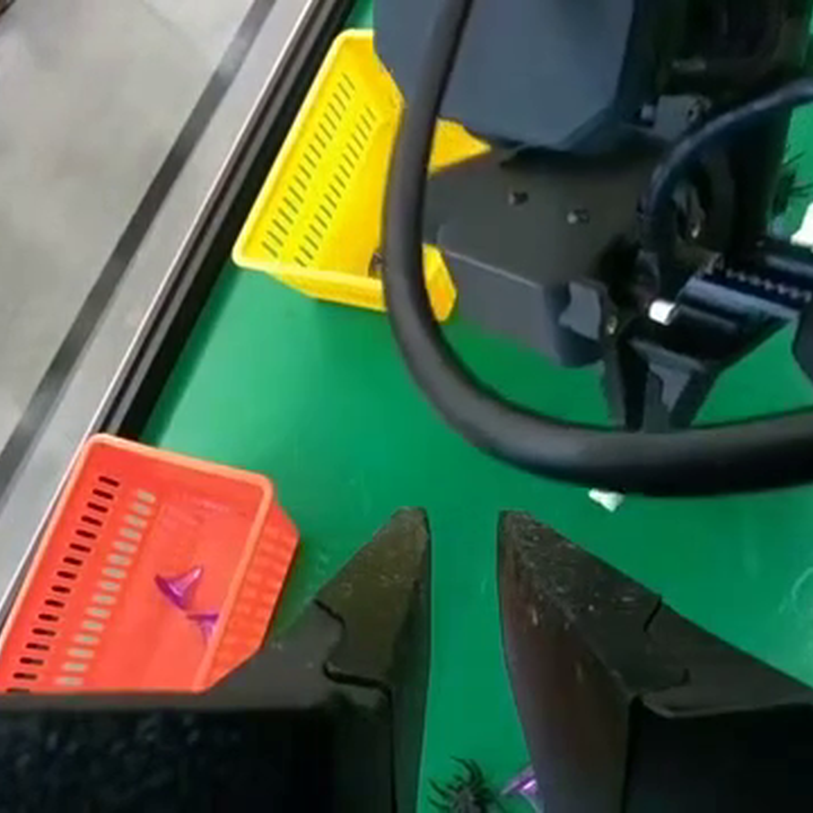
From the hand camera's perspective, the orange basket located at (147,599) is offset from the gripper centerline by 6.4 inches down.
To line the gripper up with the orange basket located at (147,599), it needs to move 5.5 inches left.
Measured along the approach axis, the fingertips are short of the orange basket located at (147,599) by 8.8 inches.
